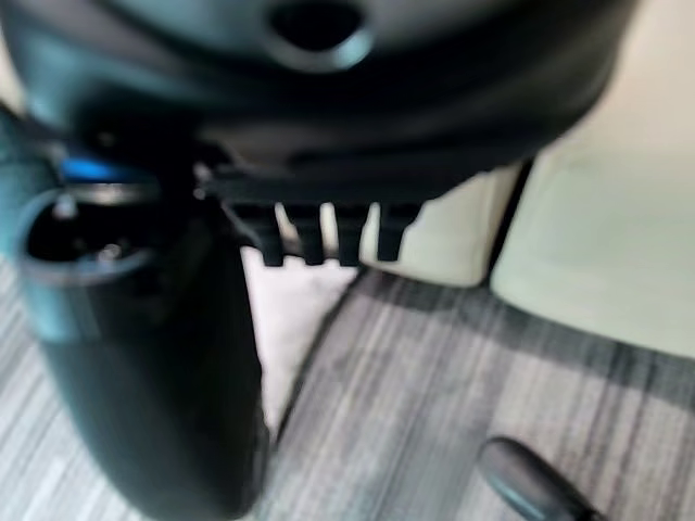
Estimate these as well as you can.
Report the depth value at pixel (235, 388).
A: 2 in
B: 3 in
B: 3 in

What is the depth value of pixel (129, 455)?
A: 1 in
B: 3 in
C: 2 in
B: 3 in

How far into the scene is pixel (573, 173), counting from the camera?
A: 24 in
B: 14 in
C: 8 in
C: 8 in

